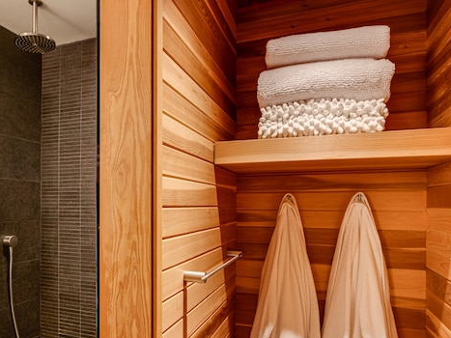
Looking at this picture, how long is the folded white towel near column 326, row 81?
Roughly 0.45 meters at its longest.
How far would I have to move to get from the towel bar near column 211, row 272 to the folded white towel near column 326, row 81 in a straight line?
Looks like 0.73 meters.
